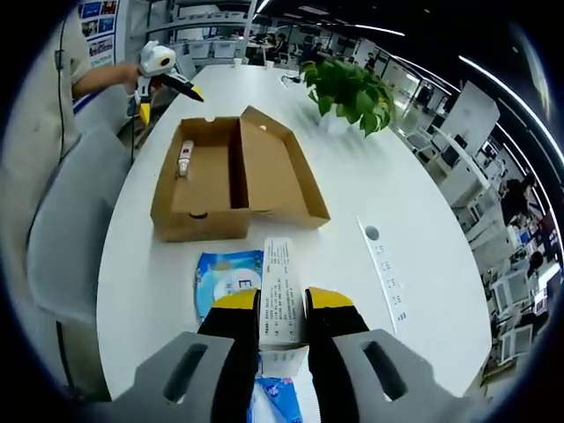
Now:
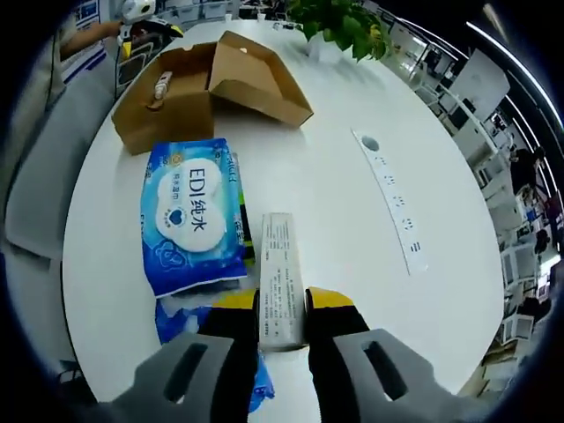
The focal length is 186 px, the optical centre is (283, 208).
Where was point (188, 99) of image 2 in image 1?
[230, 214]
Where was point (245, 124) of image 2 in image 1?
[271, 223]
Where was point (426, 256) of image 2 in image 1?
[412, 320]
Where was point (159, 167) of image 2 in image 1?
[208, 272]
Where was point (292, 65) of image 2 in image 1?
[302, 137]
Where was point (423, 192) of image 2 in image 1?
[412, 268]
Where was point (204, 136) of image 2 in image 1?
[238, 236]
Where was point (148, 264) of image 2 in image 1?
hidden
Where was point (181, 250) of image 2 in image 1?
hidden
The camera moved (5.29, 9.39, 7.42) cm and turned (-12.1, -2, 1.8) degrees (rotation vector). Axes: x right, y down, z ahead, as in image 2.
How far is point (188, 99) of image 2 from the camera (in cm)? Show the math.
Match in image 1: (230, 214)
Lens distortion: too large to triangulate
Depth ≈ 18.3 cm
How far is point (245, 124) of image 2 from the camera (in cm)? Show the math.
Match in image 1: (271, 223)
Lens distortion: too large to triangulate
Depth ≈ 28.7 cm
